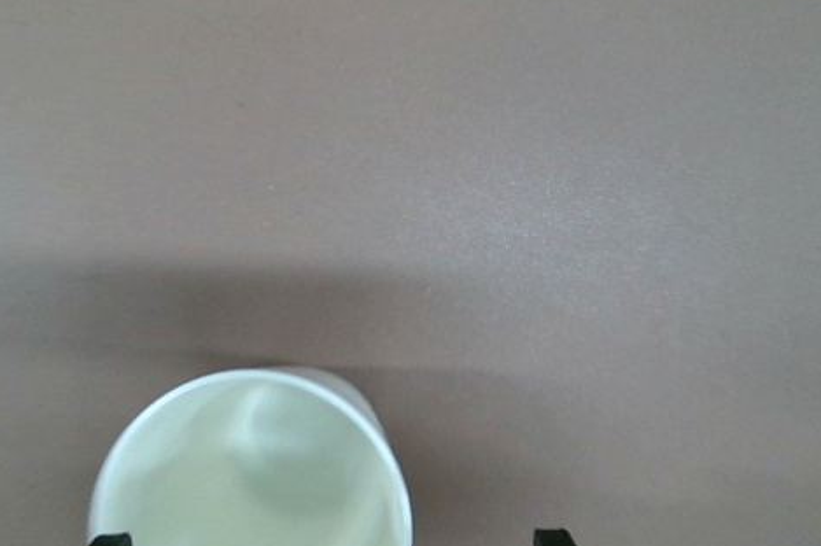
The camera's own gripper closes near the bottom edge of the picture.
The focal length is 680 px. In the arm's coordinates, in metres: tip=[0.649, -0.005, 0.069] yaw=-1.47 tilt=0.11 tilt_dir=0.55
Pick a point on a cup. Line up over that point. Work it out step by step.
Cup: pixel (256, 485)
Spot straight below the gripper: (355, 464)
Gap right in the picture ~ -0.034 m
Gap up in the picture ~ -0.006 m
Picture right, in the arm's axes = (cos(yaw), sin(yaw)) = (cos(-1.47), sin(-1.47)) = (0.101, -0.995)
Picture up, in the arm's axes = (-sin(yaw), cos(yaw)) = (0.995, 0.101)
Move = gap right * picture right + gap up * picture up = -0.034 * (0.101, -0.995) + (-0.006) * (0.995, 0.101) = (-0.009, 0.033) m
Goal = tip + move = (0.649, -0.005) + (-0.009, 0.033) = (0.640, 0.028) m
Length of the move = sqrt((-0.009)**2 + 0.033**2) = 0.034 m
Lined up already (within 0.02 m)? 0.034 >= 0.02, so no
